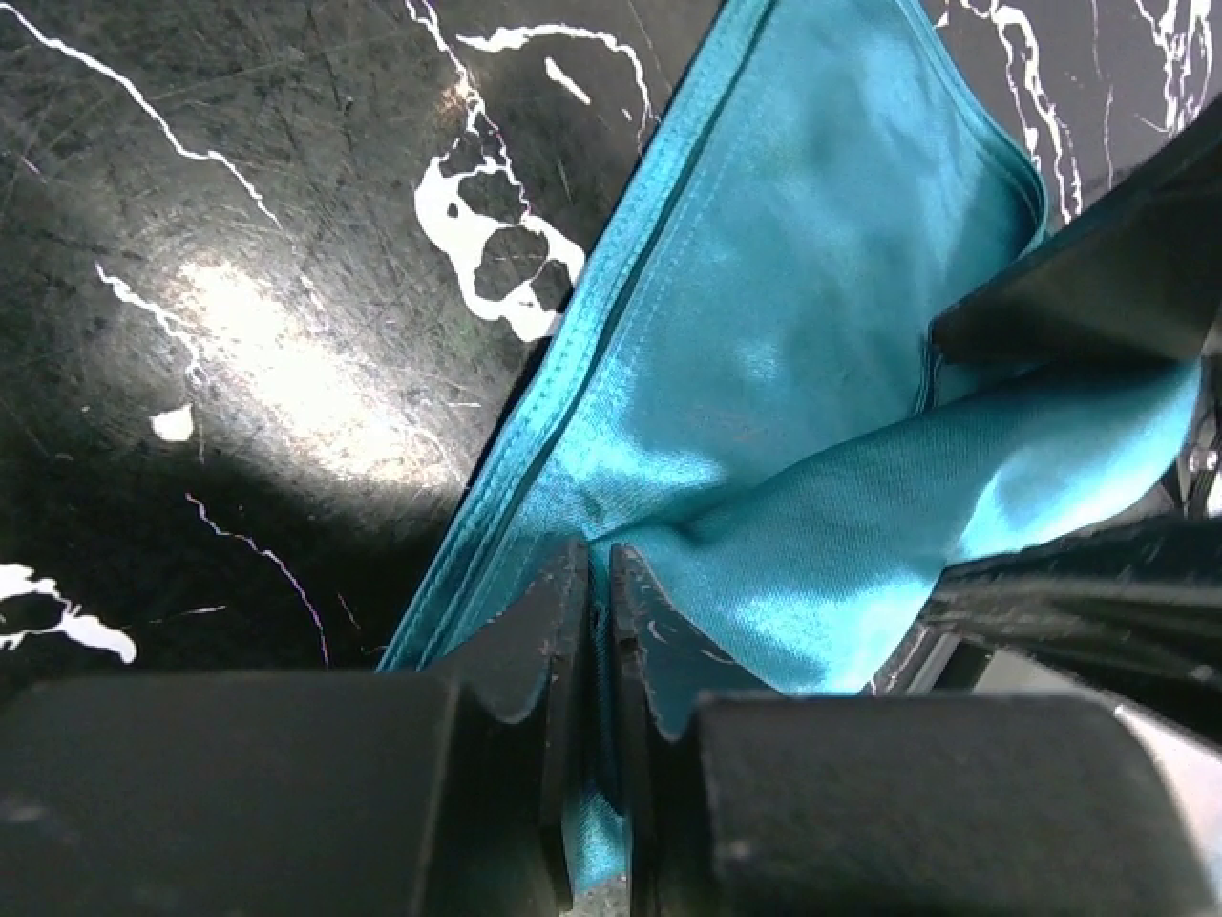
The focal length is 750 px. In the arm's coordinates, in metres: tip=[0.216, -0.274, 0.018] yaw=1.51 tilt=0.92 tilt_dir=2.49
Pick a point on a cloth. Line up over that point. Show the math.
Cloth: at (739, 411)
Where the gripper would land: (604, 562)
Offset right in the picture ≈ 0.042 m
Offset up in the picture ≈ 0.029 m
Picture right, in the arm's axes = (cos(yaw), sin(yaw)) = (cos(1.51), sin(1.51)) = (0.061, 0.998)
Picture up, in the arm's axes = (-sin(yaw), cos(yaw)) = (-0.998, 0.061)
Move = offset right × picture right + offset up × picture up = 0.042 × (0.061, 0.998) + 0.029 × (-0.998, 0.061) = (-0.026, 0.044) m
Goal = tip + move = (0.216, -0.274) + (-0.026, 0.044) = (0.190, -0.230) m
Distance to move = √((-0.026)² + 0.044²) = 0.051 m
Lined up before the move (within 0.02 m)? 0.051 ≥ 0.02, so no
